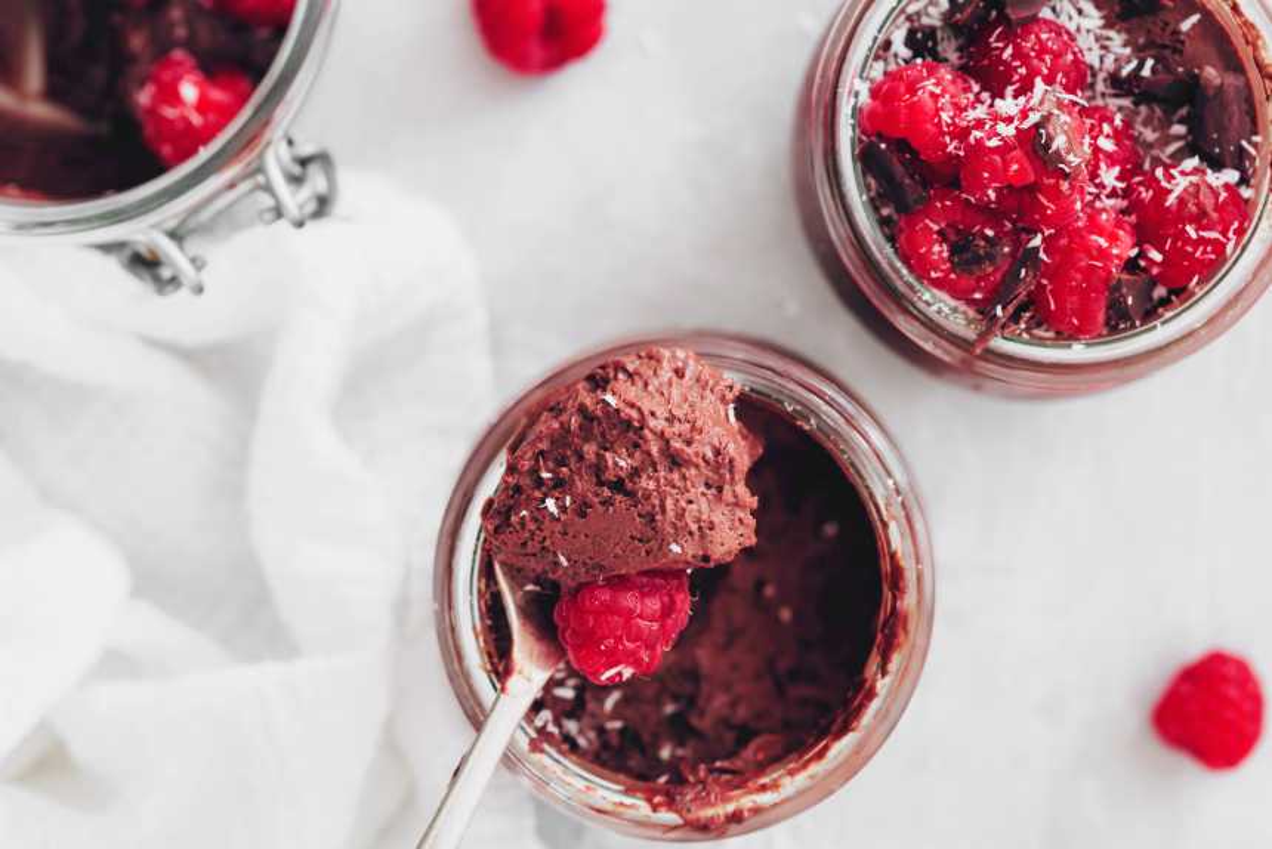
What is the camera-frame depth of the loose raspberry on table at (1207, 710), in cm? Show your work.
Edges: (1211, 649), (1210, 770)
True size across the view ≈ 2.3 cm
Size in pixels = √((1211 - 1210)² + (770 - 649)²) = 121 px
Focal length ≈ 2700 px
Distance from the camera = focal length × true size / size in pixels = 2700 × 2.3 / 121 = 51.3 cm
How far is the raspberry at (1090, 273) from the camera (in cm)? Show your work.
Edges: (1102, 207), (1056, 335)
True size across the view ≈ 2.3 cm
Size in pixels = √((1102 - 1056)² + (335 - 207)²) = 136 px
Distance from the camera = focal length × true size / size in pixels = 2700 × 2.3 / 136 = 45.7 cm
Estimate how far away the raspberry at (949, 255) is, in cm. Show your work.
Edges: (898, 218), (1004, 276)
True size across the view ≈ 2.0 cm
Size in pixels = √((1004 - 898)² + (276 - 218)²) = 121 px
Distance from the camera = focal length × true size / size in pixels = 2700 × 2.0 / 121 = 44.6 cm
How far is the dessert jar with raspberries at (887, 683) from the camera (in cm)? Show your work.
Edges: (687, 328), (687, 841)
True size across the view ≈ 8.9 cm
Size in pixels = 841 - 328 = 513 px
Distance from the camera = focal length × true size / size in pixels = 2700 × 8.9 / 513 = 46.8 cm
